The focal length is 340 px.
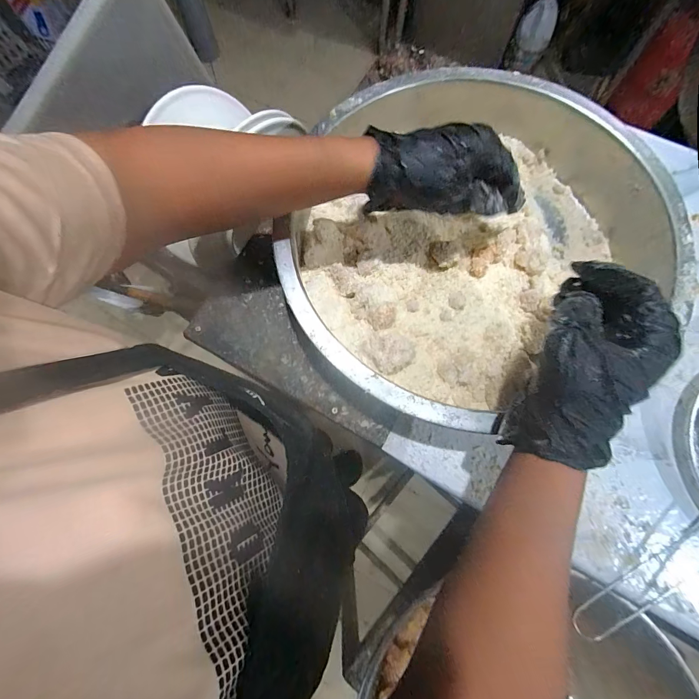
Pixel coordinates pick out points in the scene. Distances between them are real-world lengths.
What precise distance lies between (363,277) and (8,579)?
0.306 metres

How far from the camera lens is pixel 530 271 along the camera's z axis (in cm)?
35.3

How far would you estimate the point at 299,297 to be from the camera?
297mm

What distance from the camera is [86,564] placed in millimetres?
137

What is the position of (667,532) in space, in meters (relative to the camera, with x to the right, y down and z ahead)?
(0.288, 0.165, 0.318)

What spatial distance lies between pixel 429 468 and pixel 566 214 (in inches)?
13.32

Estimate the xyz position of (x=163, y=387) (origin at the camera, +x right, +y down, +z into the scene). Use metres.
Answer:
(-0.105, 0.021, 0.187)

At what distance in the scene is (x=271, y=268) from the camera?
385 mm

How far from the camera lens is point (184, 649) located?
144mm

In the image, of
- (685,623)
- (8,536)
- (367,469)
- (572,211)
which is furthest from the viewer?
(367,469)

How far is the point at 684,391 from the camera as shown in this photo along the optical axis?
0.351 m

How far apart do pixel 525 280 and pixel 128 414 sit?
1.191 feet

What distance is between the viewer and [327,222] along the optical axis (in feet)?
1.187

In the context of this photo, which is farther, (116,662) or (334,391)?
(334,391)

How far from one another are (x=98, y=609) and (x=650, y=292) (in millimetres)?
333

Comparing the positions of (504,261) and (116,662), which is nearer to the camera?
(116,662)

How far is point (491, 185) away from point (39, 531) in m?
0.352

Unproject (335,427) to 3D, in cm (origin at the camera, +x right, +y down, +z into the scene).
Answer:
(-5.4, 27.8, 122.1)

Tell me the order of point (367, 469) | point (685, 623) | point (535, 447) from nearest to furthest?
point (535, 447) → point (685, 623) → point (367, 469)

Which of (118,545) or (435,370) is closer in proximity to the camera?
(118,545)

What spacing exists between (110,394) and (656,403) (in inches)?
18.30

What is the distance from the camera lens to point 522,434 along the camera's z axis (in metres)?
0.219

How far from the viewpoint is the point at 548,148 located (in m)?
0.406
